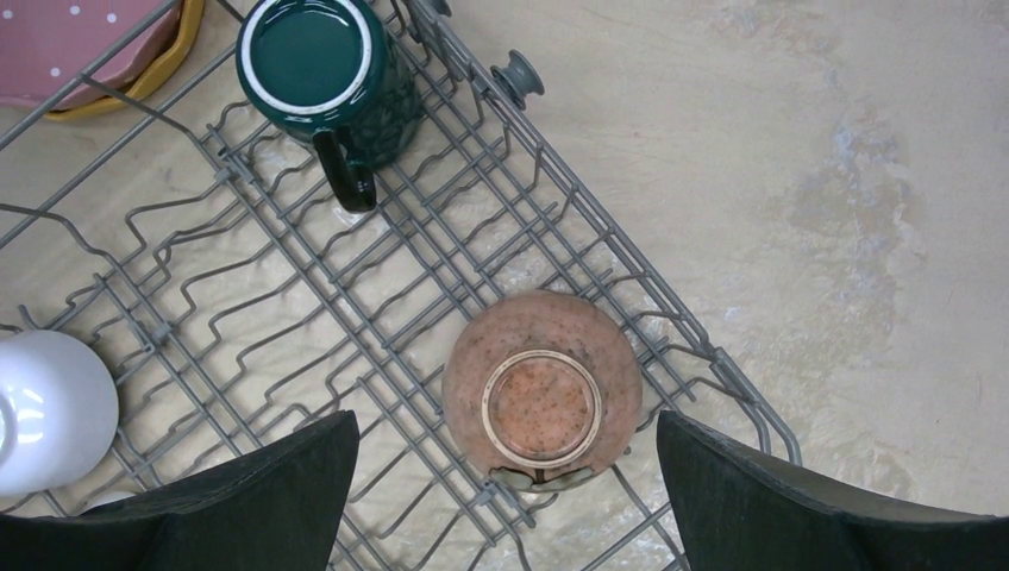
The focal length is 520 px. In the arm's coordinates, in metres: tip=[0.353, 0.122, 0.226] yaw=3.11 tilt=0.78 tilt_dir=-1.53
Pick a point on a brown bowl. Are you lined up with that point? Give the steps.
Brown bowl: pixel (540, 386)
Where the gripper would land if it went straight down: (523, 368)
Error right in the image: about 0.009 m
Error up in the image: about -0.010 m
Image right, in the arm's axes = (cos(yaw), sin(yaw)) = (cos(3.11), sin(3.11)) = (-1.000, 0.032)
Image up, in the arm's axes = (-sin(yaw), cos(yaw)) = (-0.032, -1.000)
Move = error right * image right + error up * image up = 0.009 * (-1.000, 0.032) + (-0.010) * (-0.032, -1.000) = (-0.009, 0.010) m
Goal = tip + move = (0.353, 0.122) + (-0.009, 0.010) = (0.344, 0.132) m
Length of the move = sqrt((-0.009)^2 + 0.010^2) = 0.013 m
Lined up (within 0.02 m)? 0.013 < 0.02, so yes
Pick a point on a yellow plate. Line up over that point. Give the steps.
Yellow plate: pixel (169, 60)
Where the gripper would land if it went straight down: (523, 368)
Error right in the image: about -0.243 m
Error up in the image: about 0.205 m
Image right, in the arm's axes = (cos(yaw), sin(yaw)) = (cos(3.11), sin(3.11)) = (-1.000, 0.032)
Image up, in the arm's axes = (-sin(yaw), cos(yaw)) = (-0.032, -1.000)
Move = error right * image right + error up * image up = -0.243 * (-1.000, 0.032) + 0.205 * (-0.032, -1.000) = (0.236, -0.213) m
Goal = tip + move = (0.353, 0.122) + (0.236, -0.213) = (0.589, -0.091) m
Length of the move = sqrt(0.236^2 + (-0.213)^2) = 0.318 m
Lined up before the move (within 0.02 m)? 0.318 >= 0.02, so no
